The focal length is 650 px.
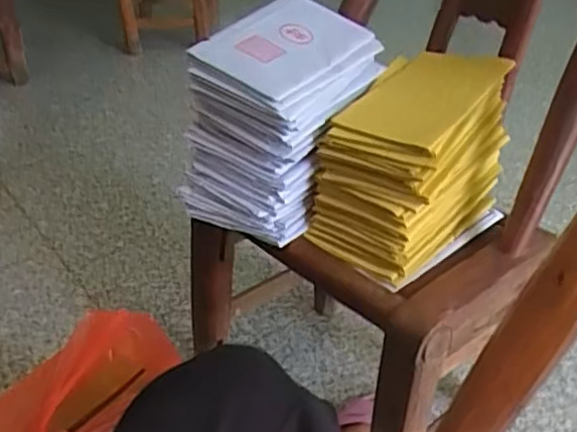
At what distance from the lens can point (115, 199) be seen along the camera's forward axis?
4.567 ft

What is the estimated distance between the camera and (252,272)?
1.188 m

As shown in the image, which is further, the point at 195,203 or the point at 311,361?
the point at 311,361

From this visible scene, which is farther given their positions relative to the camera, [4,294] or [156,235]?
[156,235]

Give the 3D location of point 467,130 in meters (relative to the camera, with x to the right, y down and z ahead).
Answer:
(0.196, -0.094, 0.706)

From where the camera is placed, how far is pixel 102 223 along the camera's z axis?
51.24 inches

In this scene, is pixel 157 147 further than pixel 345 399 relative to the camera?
Yes

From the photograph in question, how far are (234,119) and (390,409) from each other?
0.343 m

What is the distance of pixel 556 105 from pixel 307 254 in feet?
1.012

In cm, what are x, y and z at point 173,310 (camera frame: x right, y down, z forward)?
(-19.4, 16.0, 109.6)

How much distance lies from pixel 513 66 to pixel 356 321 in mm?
506

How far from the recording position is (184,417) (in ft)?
1.368

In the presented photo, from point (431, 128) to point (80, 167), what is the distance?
1055 millimetres

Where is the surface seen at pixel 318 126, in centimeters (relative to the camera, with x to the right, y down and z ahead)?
(3.4, -10.0, 71.7)

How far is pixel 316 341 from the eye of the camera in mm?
1038

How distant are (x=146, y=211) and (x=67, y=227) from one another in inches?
6.26

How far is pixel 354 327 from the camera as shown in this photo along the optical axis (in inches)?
42.49

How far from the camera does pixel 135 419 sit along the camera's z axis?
430 millimetres

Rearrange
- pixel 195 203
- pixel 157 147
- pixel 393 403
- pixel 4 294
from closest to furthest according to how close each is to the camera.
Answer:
1. pixel 393 403
2. pixel 195 203
3. pixel 4 294
4. pixel 157 147

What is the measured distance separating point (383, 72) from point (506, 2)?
17.9 centimetres

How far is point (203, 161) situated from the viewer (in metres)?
0.758

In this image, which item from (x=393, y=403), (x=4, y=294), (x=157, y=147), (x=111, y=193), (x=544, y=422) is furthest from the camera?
(x=157, y=147)

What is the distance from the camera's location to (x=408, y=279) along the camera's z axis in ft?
2.234
